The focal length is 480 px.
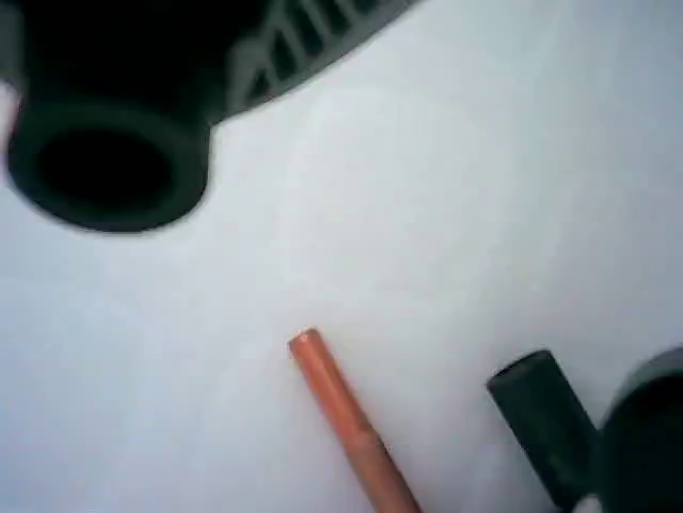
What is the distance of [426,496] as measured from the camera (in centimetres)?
28.3

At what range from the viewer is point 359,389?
0.277m
